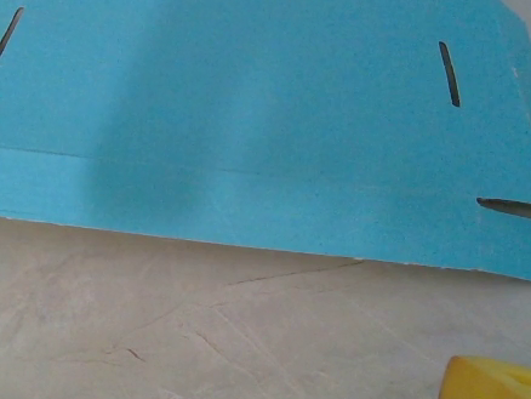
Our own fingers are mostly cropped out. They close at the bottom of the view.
Which way, and how far, should the hand shift sideways to be centered on the blue paper box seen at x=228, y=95? Reply in plain English.
That's 0.5 in to the right.
Looking through the gripper camera, what's the vertical distance between the gripper's aim line and the blue paper box? Reply in plain English.
Offset is 1.1 in up.
How far back from the lens is the blue paper box? Reply in plain English.
Looks like 7.6 in.
